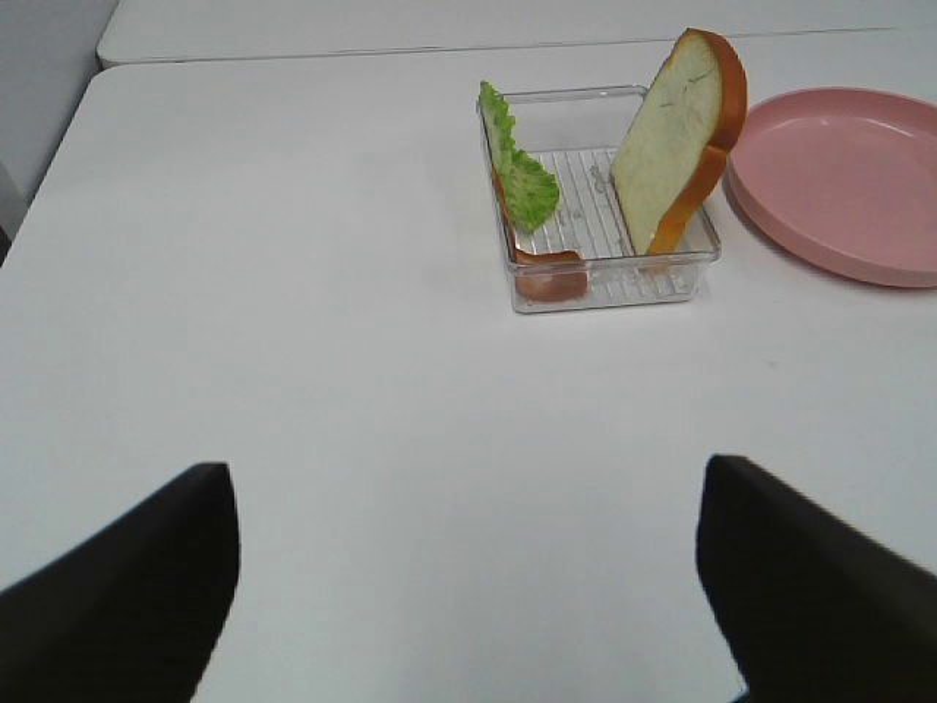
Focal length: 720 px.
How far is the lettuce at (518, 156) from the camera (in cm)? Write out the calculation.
True span ≈ 9.8 cm
Opposite edges: (497, 91), (541, 223)
Span in pixels = sqrt((541 - 497)^2 + (223 - 91)^2) = 139 px
Depth = focal length * true span / span in pixels = 720 * 9.8 / 139 = 50.8 cm
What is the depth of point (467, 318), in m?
0.473
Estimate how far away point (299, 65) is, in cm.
67.7
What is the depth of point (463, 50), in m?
0.696
